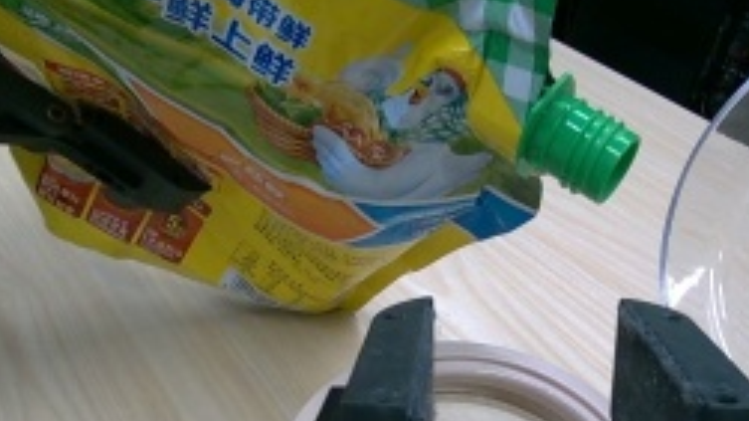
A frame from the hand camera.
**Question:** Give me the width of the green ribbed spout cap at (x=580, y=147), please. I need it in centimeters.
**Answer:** 1.5 centimeters

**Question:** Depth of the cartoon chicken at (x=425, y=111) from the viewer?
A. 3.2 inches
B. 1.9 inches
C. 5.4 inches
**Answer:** C. 5.4 inches

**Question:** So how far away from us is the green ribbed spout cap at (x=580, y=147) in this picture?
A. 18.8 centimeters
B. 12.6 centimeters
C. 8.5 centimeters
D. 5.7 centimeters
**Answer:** B. 12.6 centimeters

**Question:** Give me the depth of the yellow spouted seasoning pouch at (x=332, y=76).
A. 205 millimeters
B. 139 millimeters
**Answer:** B. 139 millimeters

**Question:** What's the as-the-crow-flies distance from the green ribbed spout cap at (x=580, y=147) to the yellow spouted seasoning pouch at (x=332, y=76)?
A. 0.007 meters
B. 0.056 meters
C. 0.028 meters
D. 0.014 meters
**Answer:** B. 0.056 meters

